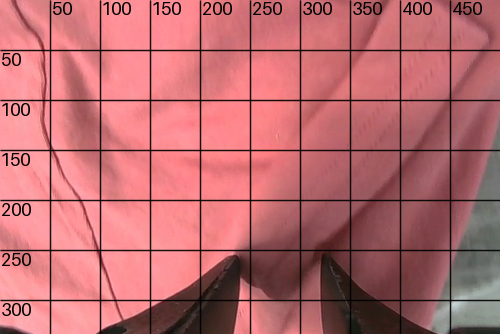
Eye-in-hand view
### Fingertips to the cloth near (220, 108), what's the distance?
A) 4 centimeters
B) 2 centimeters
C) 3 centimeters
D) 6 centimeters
D

